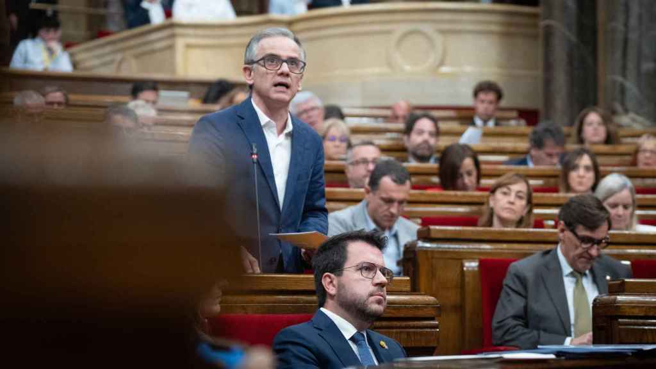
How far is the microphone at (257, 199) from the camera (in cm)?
625.6
